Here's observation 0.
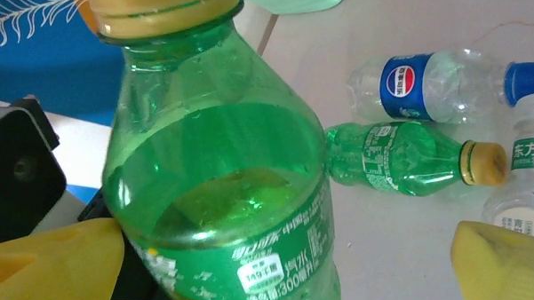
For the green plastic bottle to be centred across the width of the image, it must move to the left.
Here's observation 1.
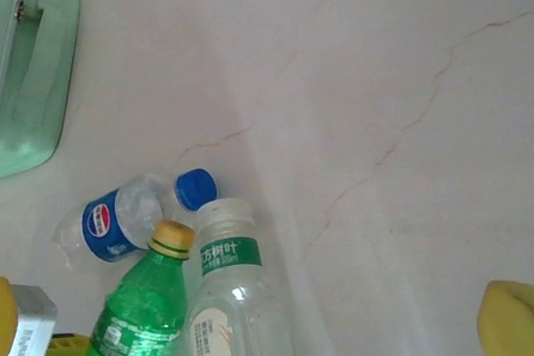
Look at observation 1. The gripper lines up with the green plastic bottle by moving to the left.
